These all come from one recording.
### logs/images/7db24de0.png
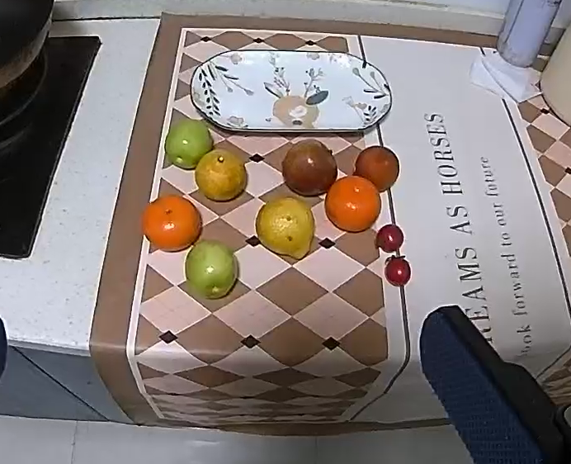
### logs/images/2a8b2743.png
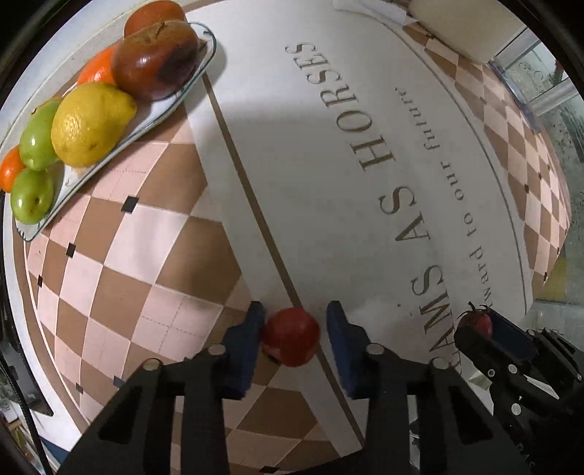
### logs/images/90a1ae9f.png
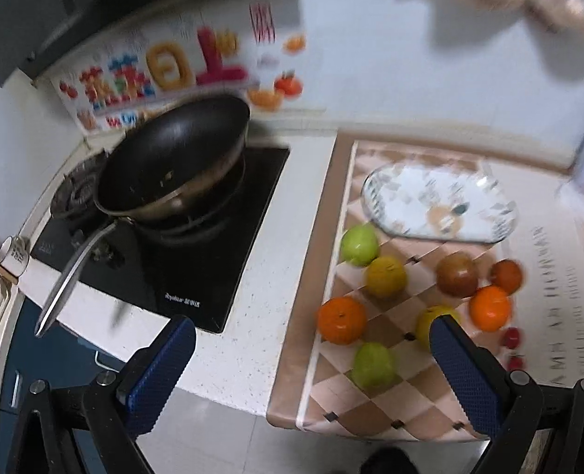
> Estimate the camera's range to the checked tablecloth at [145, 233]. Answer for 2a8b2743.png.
12.7 cm
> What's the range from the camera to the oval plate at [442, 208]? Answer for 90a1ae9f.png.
44.1 cm
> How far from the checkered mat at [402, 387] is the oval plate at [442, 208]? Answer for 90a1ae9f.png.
30.1 cm
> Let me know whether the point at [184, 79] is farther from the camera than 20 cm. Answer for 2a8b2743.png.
no
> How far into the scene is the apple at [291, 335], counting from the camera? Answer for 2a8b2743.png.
10.6 cm
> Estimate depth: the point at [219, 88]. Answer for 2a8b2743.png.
13.5 cm
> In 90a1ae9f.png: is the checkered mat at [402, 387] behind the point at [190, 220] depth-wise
no
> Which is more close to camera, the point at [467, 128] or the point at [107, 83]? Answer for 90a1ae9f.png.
the point at [467, 128]
